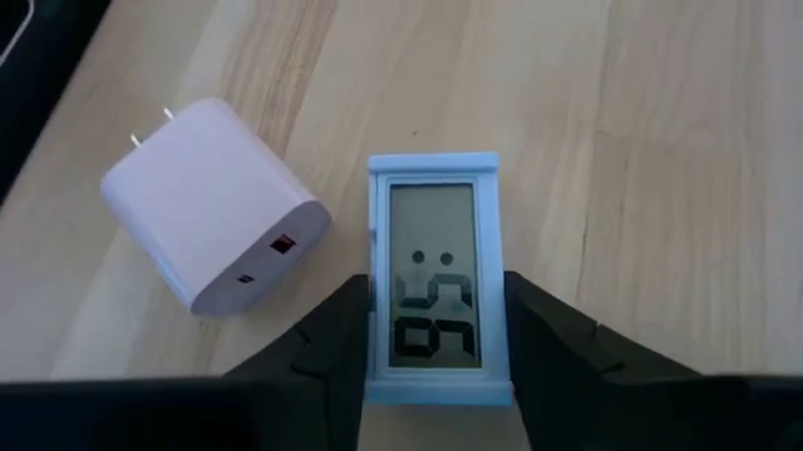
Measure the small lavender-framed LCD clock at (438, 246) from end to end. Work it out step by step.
True size ≈ 5.9 cm
Edge pixels: (438, 154), (438, 402)
Size in pixels = 402 - 154 = 248 px
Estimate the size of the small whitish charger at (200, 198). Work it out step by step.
True size ≈ 4.8 cm
Edge pixels: (146, 139), (276, 279)
Size in pixels = sqrt((276 - 146)^2 + (279 - 139)^2) = 191 px
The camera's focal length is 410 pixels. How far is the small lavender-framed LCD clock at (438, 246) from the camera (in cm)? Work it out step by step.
Distance = focal length * true size / size in pixels = 410 * 5.9 / 248 = 9.8 cm
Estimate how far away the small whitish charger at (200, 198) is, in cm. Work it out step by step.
Distance = focal length * true size / size in pixels = 410 * 4.8 / 191 = 10.3 cm
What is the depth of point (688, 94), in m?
0.122
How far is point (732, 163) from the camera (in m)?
0.115
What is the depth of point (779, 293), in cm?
10.4
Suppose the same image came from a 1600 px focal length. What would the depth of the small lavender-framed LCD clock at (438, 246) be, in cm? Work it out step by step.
Distance = focal length * true size / size in pixels = 1600 * 5.9 / 248 = 38.1 cm
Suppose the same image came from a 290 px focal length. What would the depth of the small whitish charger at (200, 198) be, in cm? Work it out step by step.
Distance = focal length * true size / size in pixels = 290 * 4.8 / 191 = 7.3 cm
